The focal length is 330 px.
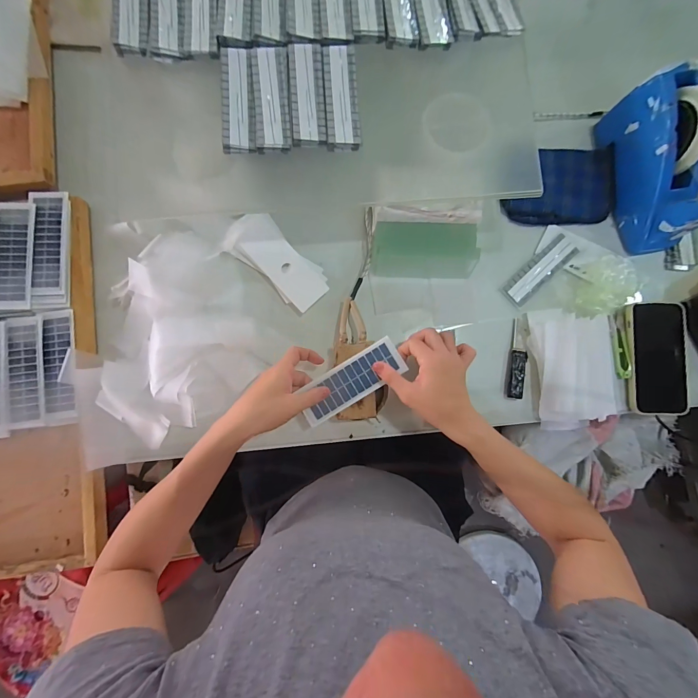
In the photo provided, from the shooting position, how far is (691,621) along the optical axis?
1.238 metres

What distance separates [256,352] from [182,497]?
0.196 meters

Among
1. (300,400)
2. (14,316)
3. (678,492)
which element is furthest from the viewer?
(678,492)

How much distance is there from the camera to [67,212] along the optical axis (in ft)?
1.524

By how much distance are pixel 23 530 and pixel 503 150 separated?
0.806 m

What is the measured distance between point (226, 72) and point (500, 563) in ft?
5.098

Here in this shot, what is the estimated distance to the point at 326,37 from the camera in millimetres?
427

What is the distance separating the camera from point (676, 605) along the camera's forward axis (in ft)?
4.208

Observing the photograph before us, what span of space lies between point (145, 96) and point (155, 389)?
1.229 feet

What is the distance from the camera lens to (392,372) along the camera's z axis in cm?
40.7

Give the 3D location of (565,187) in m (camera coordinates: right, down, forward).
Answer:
(0.329, -0.244, 0.513)

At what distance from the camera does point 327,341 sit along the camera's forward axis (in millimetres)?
486

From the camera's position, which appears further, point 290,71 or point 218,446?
point 290,71

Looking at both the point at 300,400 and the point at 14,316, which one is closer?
the point at 300,400

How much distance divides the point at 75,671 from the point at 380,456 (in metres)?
0.448

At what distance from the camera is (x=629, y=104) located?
18.57 inches

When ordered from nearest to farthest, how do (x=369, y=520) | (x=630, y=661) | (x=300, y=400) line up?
(x=630, y=661) → (x=369, y=520) → (x=300, y=400)

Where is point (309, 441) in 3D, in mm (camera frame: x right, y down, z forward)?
(-57, 135, 473)

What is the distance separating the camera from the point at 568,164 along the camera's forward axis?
51.6cm

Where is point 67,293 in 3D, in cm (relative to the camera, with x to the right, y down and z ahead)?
(-38.3, -7.4, 45.1)

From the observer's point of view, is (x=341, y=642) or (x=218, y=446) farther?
(x=218, y=446)

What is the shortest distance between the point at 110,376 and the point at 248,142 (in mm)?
343

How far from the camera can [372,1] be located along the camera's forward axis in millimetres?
432
